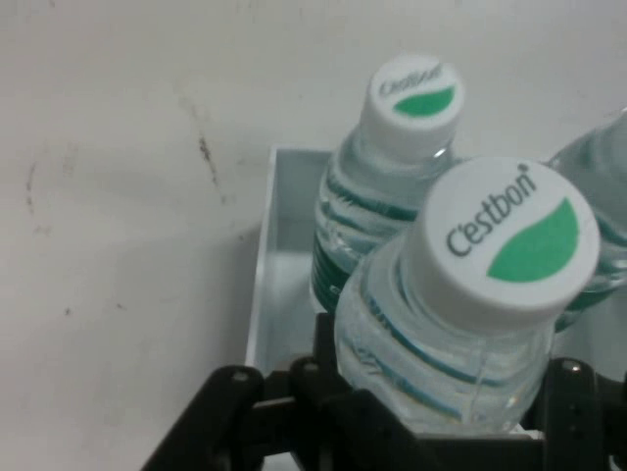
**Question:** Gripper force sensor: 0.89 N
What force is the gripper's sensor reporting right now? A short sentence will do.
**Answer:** The gripper force sensor reads 0.89 N.

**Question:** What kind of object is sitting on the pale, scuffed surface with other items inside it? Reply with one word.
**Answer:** Bin

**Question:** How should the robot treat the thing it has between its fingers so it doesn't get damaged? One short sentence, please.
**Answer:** Grip it firmly but gently, since thin clear plastic can crumple if squeezed too hard.

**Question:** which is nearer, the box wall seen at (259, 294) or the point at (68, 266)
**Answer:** the box wall seen at (259, 294)

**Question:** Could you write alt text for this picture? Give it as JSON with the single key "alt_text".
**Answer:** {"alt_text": "A black robot gripper around a clear water bottle with a white cap and green leaf logo, with more bottles in a pale bin."}

